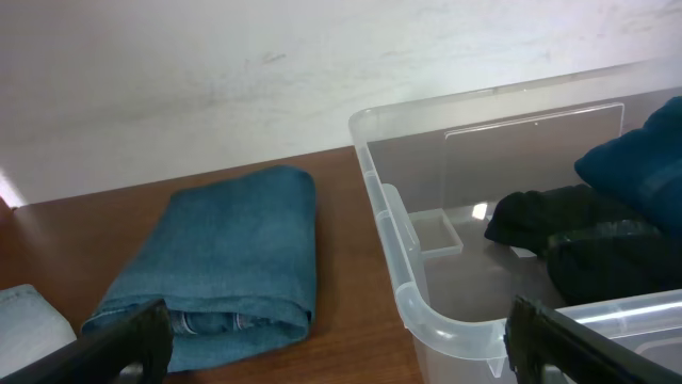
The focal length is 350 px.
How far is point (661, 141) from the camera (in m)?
0.31
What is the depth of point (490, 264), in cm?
32.7
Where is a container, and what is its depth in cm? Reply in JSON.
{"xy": [463, 148], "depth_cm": 37.3}
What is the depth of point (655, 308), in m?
0.14
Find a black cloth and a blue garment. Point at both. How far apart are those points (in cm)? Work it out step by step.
Black cloth: at (610, 255), depth ≈ 26.0 cm
Blue garment: at (224, 261), depth ≈ 31.7 cm
Difference across the image ≈ 31.2 cm
Depth difference = 31.7 - 26.0 = 5.7 cm
Distance = sqrt(difference across the image^2 + depth difference^2) = sqrt(31.2^2 + 5.7^2) = 31.7 cm
